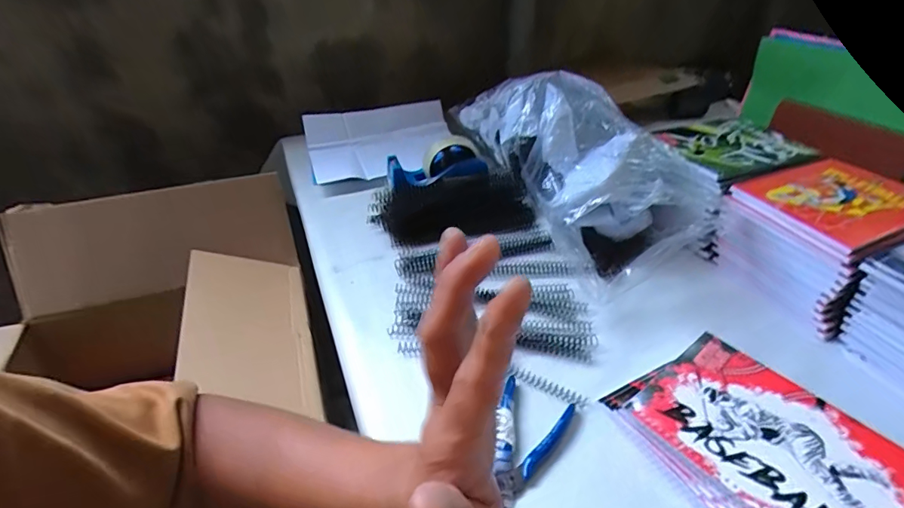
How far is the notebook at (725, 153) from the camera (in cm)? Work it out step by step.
Endpoints: (651, 130), (820, 156)
True size ≈ 24.7 cm
Size in pixels = √((820 - 651)² + (156 - 130)²) = 171 px
Focal length ≈ 470 px
Depth = focal length × true size / size in pixels = 470 × 24.7 / 171 = 67.9 cm
